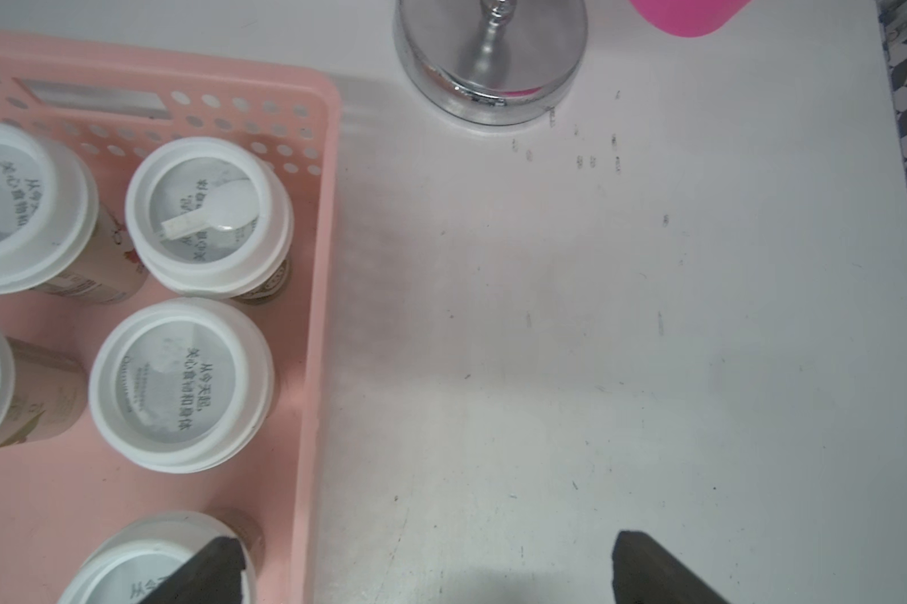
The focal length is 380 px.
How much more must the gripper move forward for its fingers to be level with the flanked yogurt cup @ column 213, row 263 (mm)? Measured along the approach axis, the fingertips are short of the flanked yogurt cup @ column 213, row 263 by 102 mm.
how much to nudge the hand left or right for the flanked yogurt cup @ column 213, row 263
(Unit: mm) Centering the tool tip on the flanked yogurt cup @ column 213, row 263 calls for a sideways translation of 89 mm left.
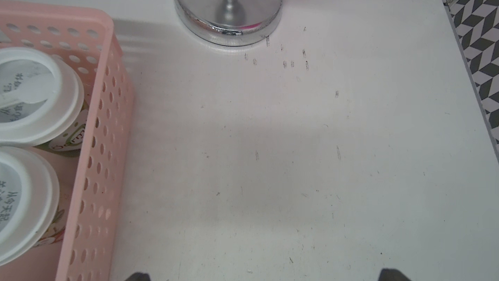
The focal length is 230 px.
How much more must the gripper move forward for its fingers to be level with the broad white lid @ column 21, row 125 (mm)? Measured along the approach axis, the fingertips are short of the broad white lid @ column 21, row 125 by 85 mm.
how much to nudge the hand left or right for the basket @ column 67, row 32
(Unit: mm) Centering the tool tip on the basket @ column 67, row 32 calls for a sideways translation of 156 mm left.
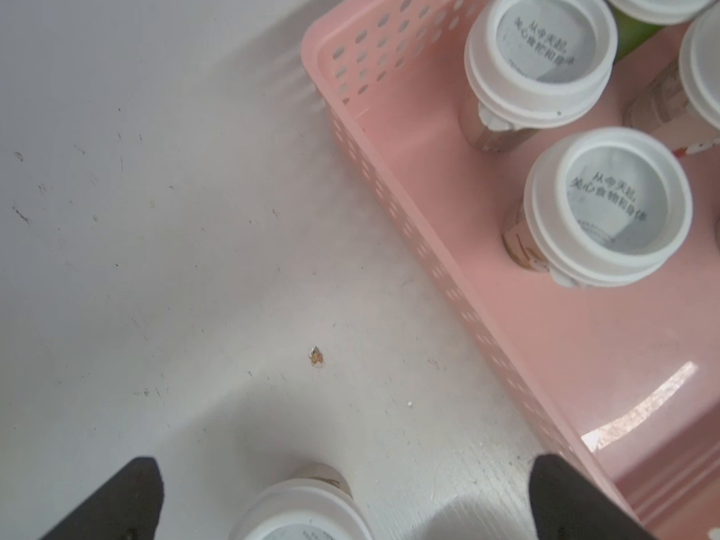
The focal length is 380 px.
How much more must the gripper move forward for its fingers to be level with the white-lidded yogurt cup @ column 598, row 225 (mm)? Measured along the approach axis, the fingertips are short of the white-lidded yogurt cup @ column 598, row 225 by 105 mm.
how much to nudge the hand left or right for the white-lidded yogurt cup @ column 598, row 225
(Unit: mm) Centering the tool tip on the white-lidded yogurt cup @ column 598, row 225 calls for a sideways translation of 132 mm right.
